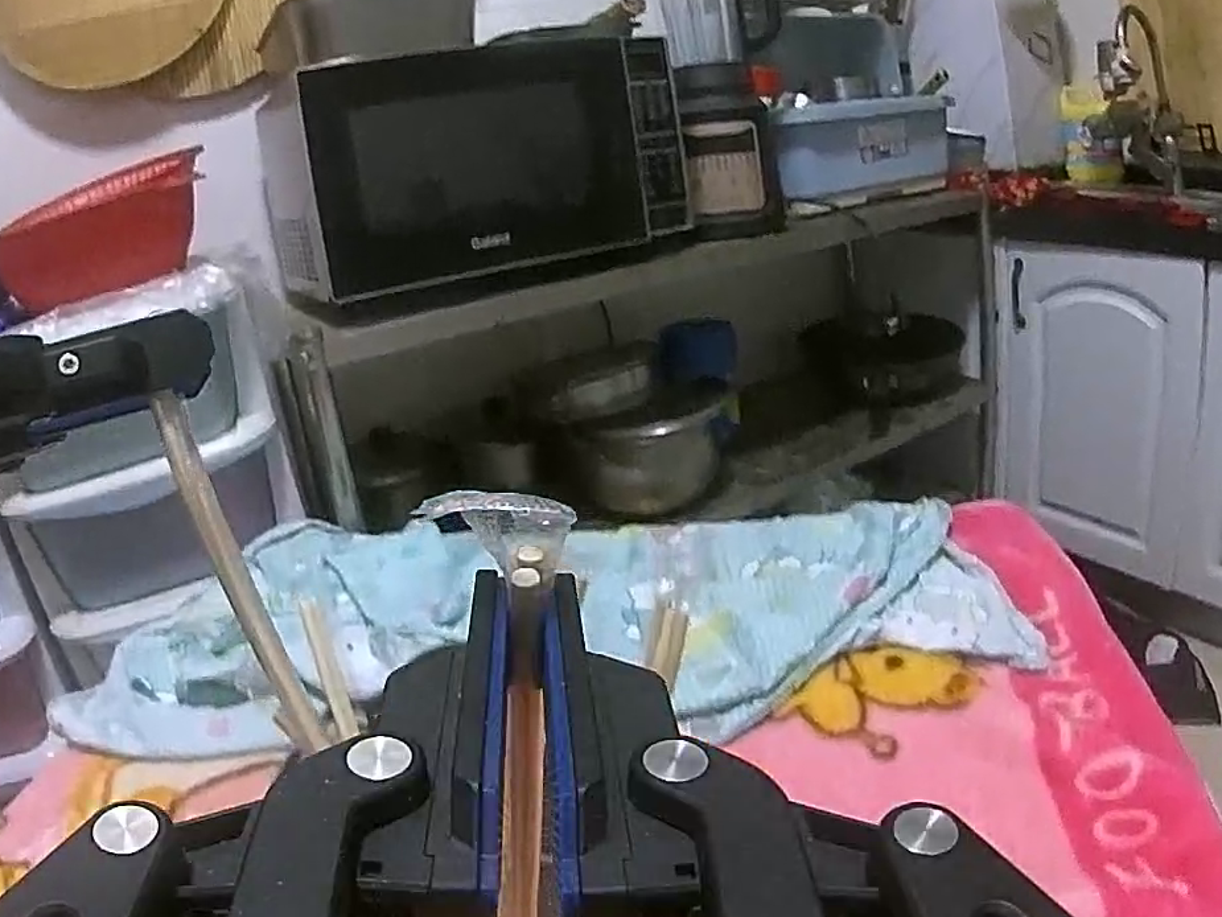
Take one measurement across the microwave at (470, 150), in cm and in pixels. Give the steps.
Physical size ≈ 25.7 cm
Edge pixels: (452, 49), (492, 274)
Size in the image = √((492 - 452)² + (274 - 49)²) = 229 px
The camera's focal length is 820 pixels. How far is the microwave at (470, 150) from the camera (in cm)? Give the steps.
Depth = focal length × physical size / size in the image = 820 × 25.7 / 229 = 92.0 cm
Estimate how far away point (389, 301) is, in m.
0.897
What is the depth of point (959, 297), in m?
1.360
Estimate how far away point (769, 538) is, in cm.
68.7
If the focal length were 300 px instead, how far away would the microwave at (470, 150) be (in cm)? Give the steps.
Depth = focal length × physical size / size in the image = 300 × 25.7 / 229 = 33.7 cm
